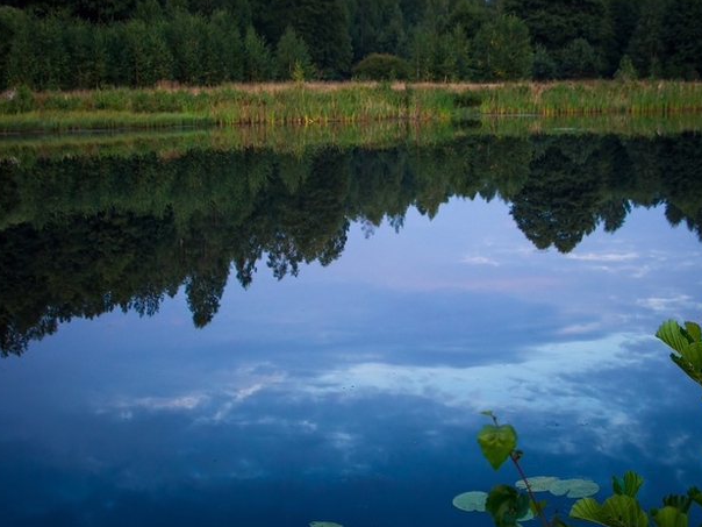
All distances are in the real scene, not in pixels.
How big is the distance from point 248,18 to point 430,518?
54212 mm

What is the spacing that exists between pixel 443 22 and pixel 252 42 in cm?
1805

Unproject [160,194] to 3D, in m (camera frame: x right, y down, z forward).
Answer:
(-2.33, -0.84, 10.50)

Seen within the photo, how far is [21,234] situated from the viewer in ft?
26.8

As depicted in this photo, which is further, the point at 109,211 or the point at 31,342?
the point at 109,211

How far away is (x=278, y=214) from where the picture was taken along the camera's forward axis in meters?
9.09

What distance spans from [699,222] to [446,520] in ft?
21.6

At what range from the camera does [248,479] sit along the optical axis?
3240mm

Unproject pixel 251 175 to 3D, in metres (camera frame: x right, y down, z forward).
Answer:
(-1.44, -1.28, 12.44)

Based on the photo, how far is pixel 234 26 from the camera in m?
41.7

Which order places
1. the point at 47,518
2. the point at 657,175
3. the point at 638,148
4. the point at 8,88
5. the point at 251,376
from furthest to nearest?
the point at 8,88 → the point at 638,148 → the point at 657,175 → the point at 251,376 → the point at 47,518

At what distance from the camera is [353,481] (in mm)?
3176

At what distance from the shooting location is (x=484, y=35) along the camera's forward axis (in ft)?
144

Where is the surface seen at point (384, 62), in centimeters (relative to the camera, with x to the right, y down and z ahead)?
(204, -1240, 5305)

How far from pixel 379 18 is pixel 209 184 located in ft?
206

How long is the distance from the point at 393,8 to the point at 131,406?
7242cm

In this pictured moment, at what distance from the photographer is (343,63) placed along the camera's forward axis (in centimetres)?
5839

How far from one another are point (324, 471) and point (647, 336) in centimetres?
237

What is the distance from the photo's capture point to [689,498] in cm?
157

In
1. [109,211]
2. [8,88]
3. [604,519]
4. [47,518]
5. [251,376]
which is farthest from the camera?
[8,88]

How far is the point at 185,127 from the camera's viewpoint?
25766 mm

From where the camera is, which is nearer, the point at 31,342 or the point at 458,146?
the point at 31,342

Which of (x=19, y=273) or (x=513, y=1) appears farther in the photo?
(x=513, y=1)
